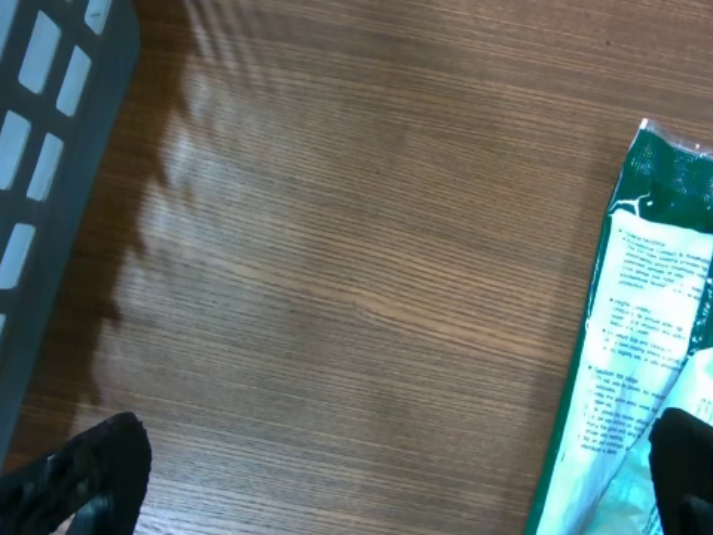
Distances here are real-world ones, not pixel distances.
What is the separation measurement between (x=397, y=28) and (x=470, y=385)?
18.7 centimetres

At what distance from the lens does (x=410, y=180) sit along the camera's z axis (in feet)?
0.800

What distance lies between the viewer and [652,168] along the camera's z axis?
0.743 ft

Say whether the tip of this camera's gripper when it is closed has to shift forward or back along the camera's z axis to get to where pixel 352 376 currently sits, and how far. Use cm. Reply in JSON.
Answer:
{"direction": "forward", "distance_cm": 14.3}

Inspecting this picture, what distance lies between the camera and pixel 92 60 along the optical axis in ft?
0.700

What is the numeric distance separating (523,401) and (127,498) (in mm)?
189

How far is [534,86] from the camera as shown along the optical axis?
0.799 feet

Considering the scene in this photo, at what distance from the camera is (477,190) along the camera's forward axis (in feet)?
0.791

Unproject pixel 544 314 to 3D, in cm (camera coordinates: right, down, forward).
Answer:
(9.4, 2.3, 23.3)

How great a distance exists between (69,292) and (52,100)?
0.099 meters

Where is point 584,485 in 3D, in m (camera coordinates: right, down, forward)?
(0.105, 0.100, 0.212)

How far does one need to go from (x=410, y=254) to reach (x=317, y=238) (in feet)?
0.156

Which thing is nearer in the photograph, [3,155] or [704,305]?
[3,155]

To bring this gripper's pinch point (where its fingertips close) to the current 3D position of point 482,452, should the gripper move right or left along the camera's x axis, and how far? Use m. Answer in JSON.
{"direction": "right", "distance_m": 0.053}

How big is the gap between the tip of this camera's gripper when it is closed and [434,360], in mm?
145

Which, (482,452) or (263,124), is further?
(263,124)

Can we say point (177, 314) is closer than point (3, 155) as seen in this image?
No

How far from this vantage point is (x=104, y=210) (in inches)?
9.98

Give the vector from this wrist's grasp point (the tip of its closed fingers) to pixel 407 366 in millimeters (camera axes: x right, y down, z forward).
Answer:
(18, 15, 142)

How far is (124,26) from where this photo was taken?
0.234 m

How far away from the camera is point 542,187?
9.40 inches

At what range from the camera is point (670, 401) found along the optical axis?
8.26 inches

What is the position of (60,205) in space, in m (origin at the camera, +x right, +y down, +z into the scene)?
(-0.130, -0.027, 0.225)

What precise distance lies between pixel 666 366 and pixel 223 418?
0.214 metres

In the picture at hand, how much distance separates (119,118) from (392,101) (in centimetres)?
14.0
